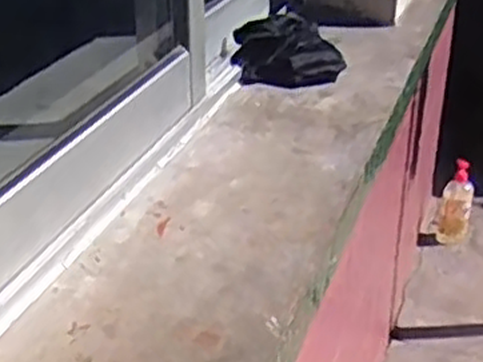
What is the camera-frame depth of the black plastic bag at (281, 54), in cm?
108.7
